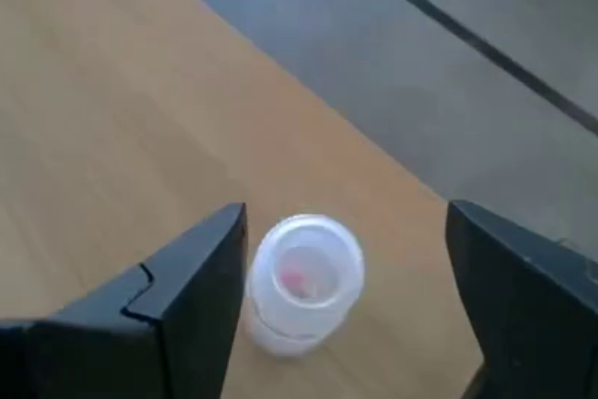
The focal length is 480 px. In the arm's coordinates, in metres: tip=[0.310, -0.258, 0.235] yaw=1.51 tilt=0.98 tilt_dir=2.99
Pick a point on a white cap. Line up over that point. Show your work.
White cap: pixel (307, 269)
Where the gripper would land: (329, 274)
Offset right in the picture: about -0.006 m
Offset up in the picture: about 0.002 m
Picture right, in the arm's axes = (cos(yaw), sin(yaw)) = (cos(1.51), sin(1.51)) = (0.061, 0.998)
Picture up, in the arm's axes = (-sin(yaw), cos(yaw)) = (-0.998, 0.061)
Move = offset right * picture right + offset up * picture up = -0.006 * (0.061, 0.998) + 0.002 * (-0.998, 0.061) = (-0.002, -0.006) m
Target = tip + move = (0.310, -0.258) + (-0.002, -0.006) = (0.308, -0.264) m
Length of the move = sqrt((-0.002)^2 + (-0.006)^2) = 0.006 m
Lined up before the move (within 0.02 m)? 0.006 < 0.02, so yes
